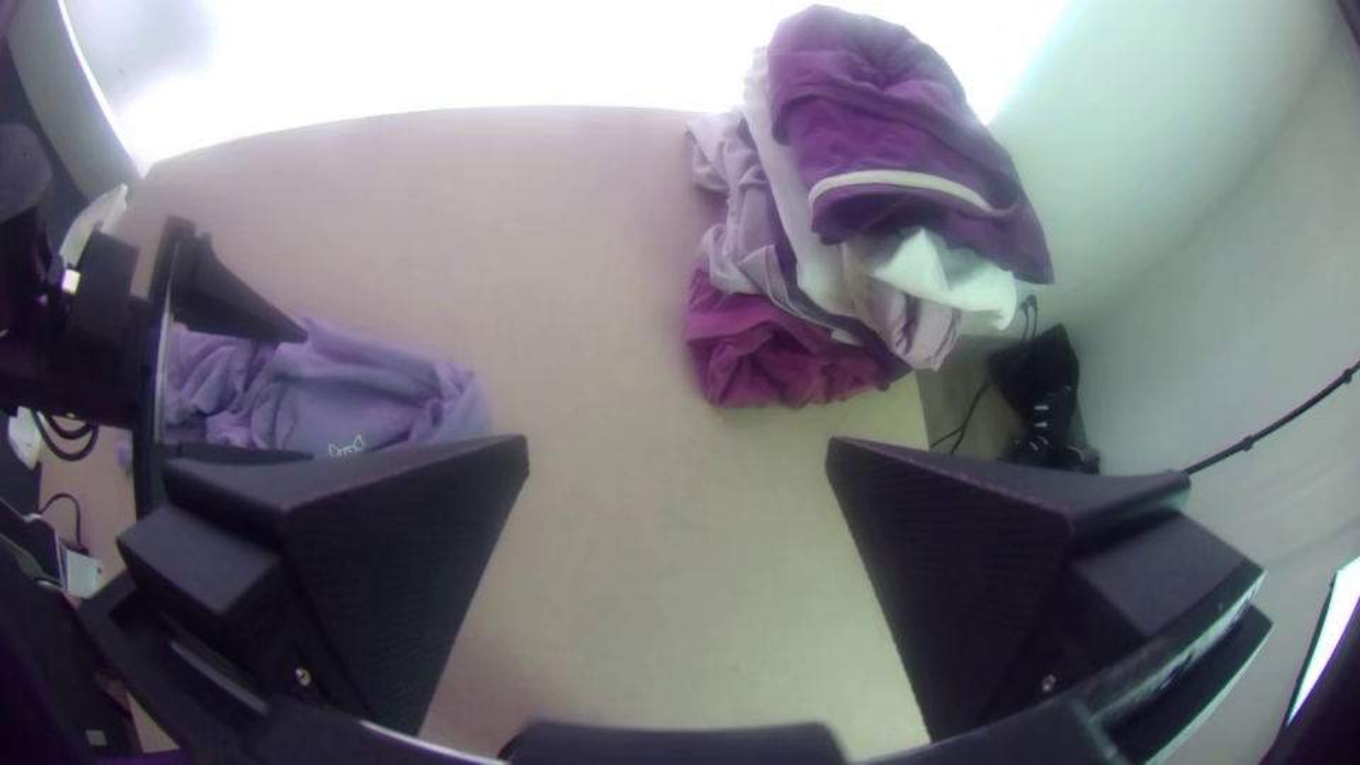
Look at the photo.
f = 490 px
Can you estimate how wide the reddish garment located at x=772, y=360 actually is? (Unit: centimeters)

7.4

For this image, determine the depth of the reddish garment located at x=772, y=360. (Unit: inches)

14.6

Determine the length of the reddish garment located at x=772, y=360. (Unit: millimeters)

142

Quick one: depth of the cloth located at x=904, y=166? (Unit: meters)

0.265

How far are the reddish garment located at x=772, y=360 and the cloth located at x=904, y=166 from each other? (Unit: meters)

0.176

